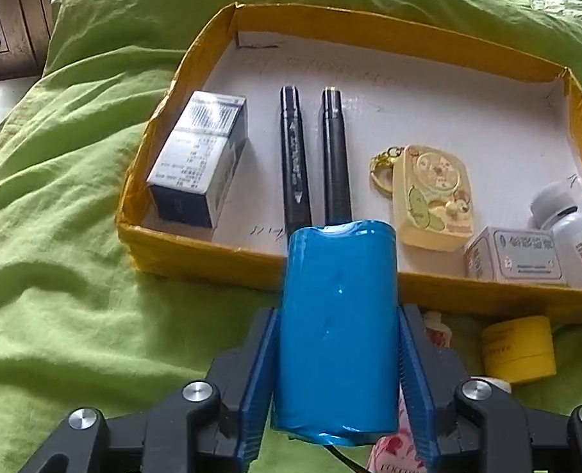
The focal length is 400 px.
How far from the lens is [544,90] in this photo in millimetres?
292

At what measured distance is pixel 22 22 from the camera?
940mm

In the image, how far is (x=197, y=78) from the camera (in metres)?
0.255

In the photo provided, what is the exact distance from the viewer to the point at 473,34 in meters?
0.303

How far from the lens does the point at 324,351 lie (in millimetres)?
104

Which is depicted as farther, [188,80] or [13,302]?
[188,80]

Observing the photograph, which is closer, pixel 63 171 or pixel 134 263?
pixel 134 263

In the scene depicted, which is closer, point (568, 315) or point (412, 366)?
point (412, 366)

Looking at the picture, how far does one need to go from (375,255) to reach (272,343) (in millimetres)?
40

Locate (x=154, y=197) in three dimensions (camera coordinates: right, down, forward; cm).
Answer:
(-7.3, -2.0, 20.0)

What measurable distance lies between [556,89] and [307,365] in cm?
34.3

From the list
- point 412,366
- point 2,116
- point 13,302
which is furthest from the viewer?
point 2,116

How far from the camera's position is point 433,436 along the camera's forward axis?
0.069 meters

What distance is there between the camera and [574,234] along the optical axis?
7.46 inches

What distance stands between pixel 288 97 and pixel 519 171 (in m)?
0.176

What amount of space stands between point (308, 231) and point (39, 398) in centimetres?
15.3

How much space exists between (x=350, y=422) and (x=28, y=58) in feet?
4.898

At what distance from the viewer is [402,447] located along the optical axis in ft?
0.494

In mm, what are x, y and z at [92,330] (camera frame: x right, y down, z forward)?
(-100, 47, 176)

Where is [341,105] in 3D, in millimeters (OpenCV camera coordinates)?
(33, -90, 260)

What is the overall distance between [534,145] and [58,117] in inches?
14.24

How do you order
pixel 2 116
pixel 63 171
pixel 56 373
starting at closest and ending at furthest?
pixel 56 373
pixel 63 171
pixel 2 116

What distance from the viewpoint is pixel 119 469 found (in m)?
0.071
